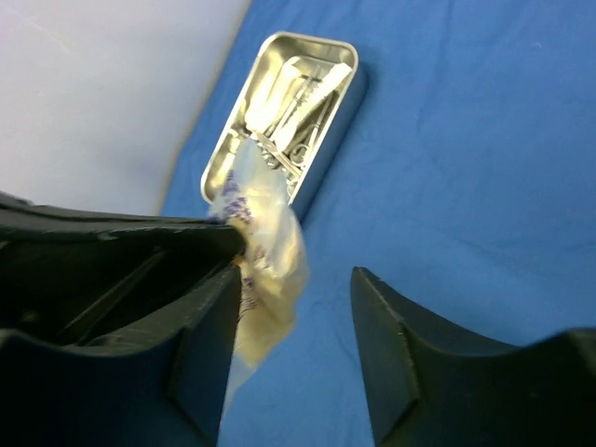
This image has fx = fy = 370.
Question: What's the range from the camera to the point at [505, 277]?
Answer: around 308 mm

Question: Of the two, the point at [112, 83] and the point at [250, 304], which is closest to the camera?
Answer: the point at [250, 304]

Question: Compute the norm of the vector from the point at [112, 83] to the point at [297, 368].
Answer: around 456 mm

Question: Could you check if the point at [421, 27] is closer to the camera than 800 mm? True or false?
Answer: true

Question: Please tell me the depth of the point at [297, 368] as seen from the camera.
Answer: around 412 mm

